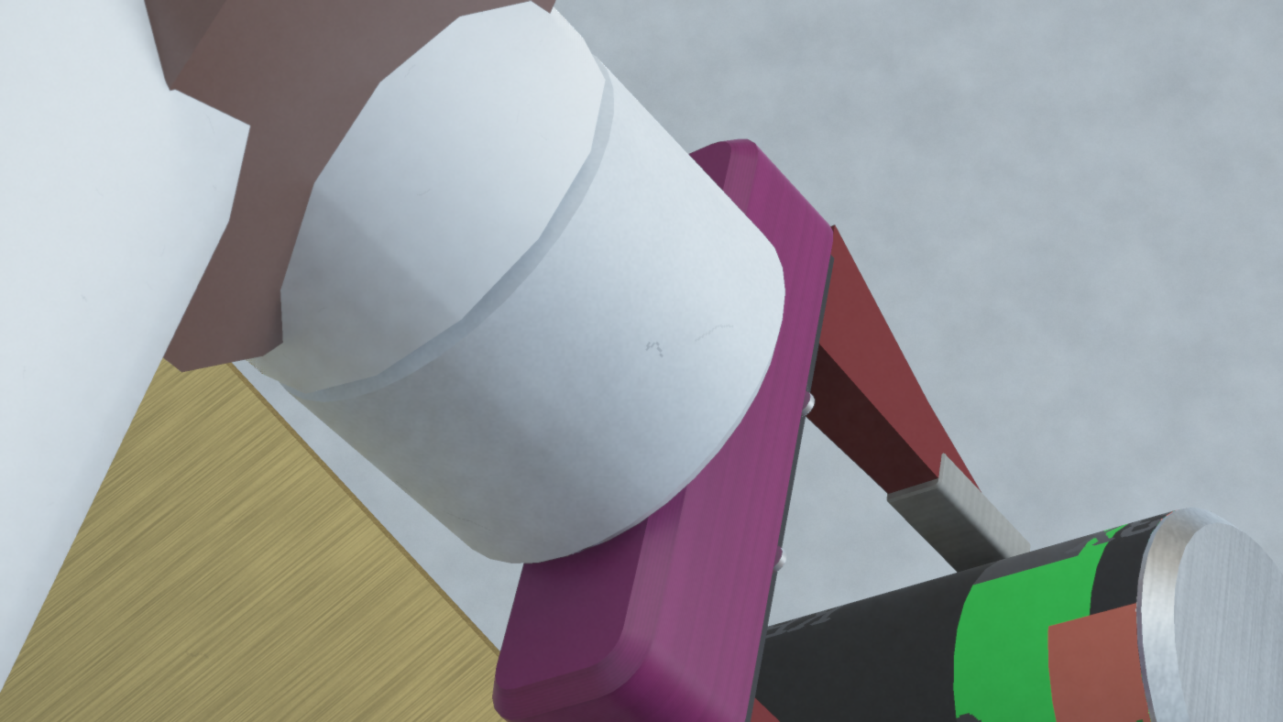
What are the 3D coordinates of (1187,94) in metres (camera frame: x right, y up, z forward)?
(0.377, 0.184, 1.664)

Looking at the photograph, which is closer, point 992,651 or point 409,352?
point 409,352

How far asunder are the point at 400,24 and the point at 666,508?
0.10 metres

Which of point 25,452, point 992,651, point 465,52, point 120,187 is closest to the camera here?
point 25,452

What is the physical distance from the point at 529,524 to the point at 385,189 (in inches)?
2.60

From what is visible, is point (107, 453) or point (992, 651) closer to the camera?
point (107, 453)

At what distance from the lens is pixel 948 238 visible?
1614 millimetres

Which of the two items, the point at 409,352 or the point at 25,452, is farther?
the point at 409,352

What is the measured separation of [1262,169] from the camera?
1.64 m

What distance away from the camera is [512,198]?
343 millimetres

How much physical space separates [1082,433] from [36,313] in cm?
134.5

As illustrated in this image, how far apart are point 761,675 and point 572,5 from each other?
126.7cm

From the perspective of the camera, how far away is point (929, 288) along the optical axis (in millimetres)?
1598

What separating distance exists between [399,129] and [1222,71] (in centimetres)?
142.0

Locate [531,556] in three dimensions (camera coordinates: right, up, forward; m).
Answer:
(-0.017, -0.031, 0.382)

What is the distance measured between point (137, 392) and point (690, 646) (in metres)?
0.12

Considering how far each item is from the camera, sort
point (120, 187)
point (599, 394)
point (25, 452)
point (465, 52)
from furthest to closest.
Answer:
point (599, 394) → point (465, 52) → point (120, 187) → point (25, 452)

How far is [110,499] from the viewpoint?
27.99 inches

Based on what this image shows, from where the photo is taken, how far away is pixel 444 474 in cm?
36.9

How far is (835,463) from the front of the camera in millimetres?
1543

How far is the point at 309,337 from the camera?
34.9cm

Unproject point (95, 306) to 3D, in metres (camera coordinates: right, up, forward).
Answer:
(-0.060, 0.006, 0.265)

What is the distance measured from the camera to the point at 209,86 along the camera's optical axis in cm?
29.0
